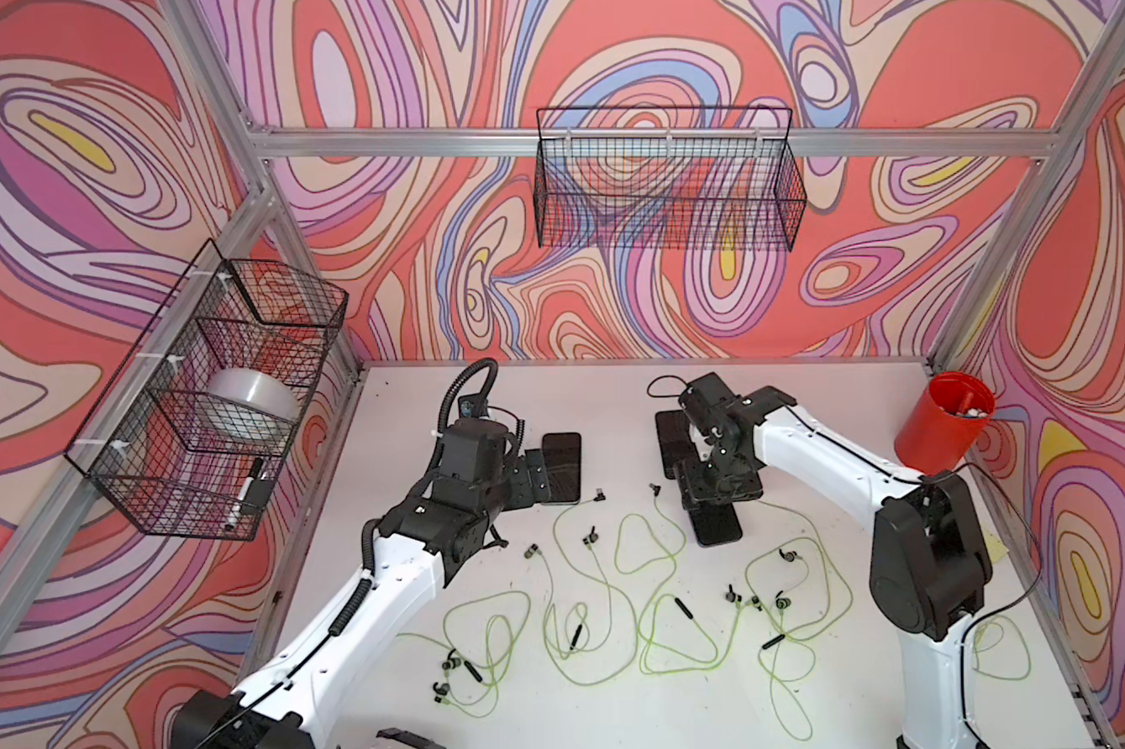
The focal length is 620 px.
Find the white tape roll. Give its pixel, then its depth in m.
(246, 400), 0.743 m
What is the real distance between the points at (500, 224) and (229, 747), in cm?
82.8
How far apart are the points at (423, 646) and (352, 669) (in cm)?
44.0
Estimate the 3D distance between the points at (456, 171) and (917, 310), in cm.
87.5
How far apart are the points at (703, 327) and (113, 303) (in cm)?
90.1
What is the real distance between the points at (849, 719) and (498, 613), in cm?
50.6
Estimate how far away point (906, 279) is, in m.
1.129
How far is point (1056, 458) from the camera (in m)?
0.941
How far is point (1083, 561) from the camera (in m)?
0.893
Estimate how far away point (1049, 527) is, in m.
0.960
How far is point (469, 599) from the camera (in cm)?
92.0
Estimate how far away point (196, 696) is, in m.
0.418
